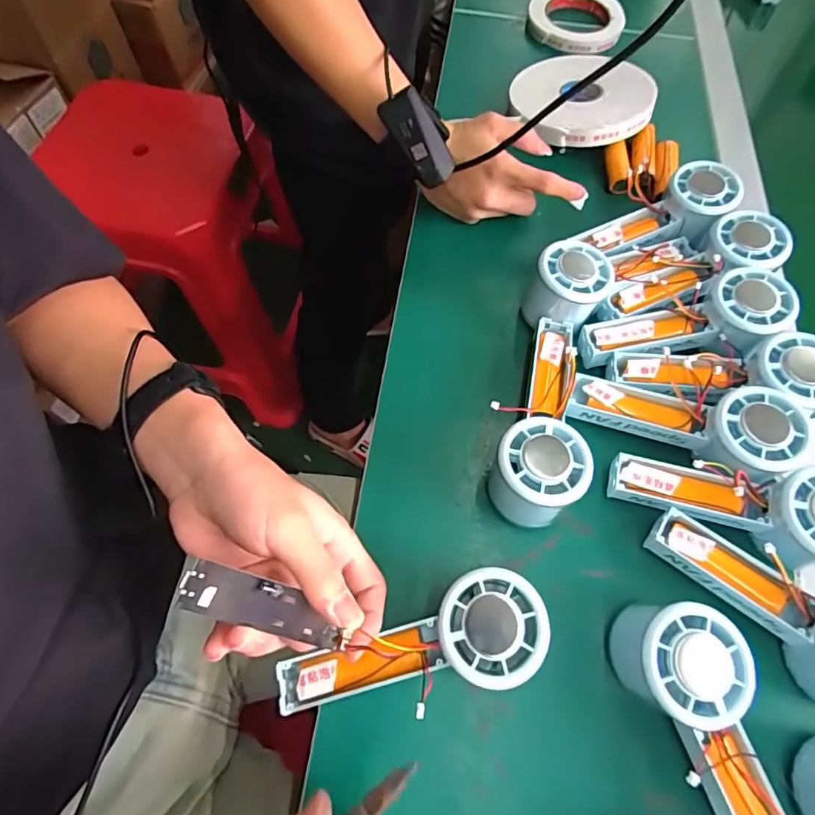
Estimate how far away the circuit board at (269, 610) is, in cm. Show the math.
Edge pixels: (179, 585), (340, 632)
Physical size ~ 8.2 cm
Size in pixels = sqrt((340 - 179)**2 + (632 - 585)**2) = 168 px
Focal length ~ 520 px
Distance = focal length * physical size / size in pixels = 520 * 8.2 / 168 = 25.4 cm
